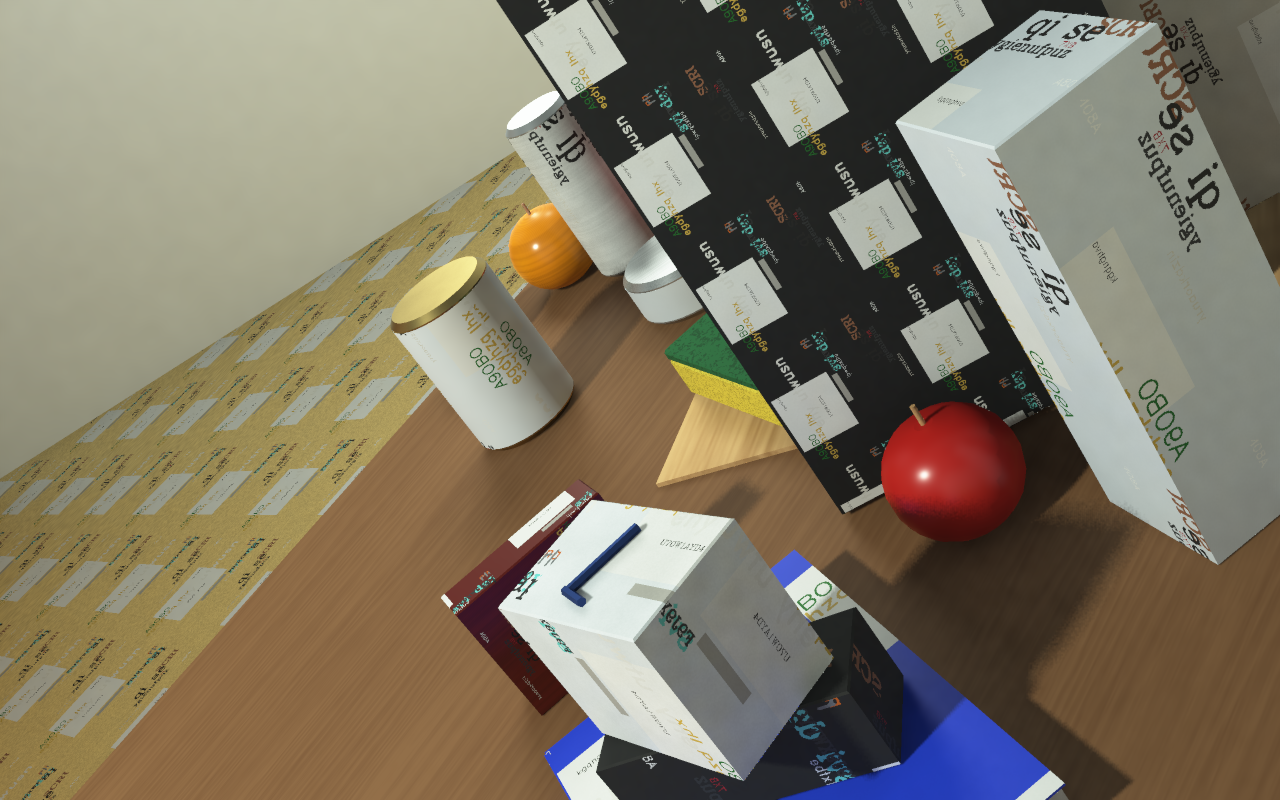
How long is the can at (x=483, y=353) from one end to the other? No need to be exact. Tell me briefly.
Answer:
It's about 5 in long.
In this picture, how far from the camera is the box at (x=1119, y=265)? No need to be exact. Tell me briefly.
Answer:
It's roughly 21 in from the lens.
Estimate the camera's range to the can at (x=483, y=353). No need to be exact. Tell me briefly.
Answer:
It's roughly 38 in from the lens.
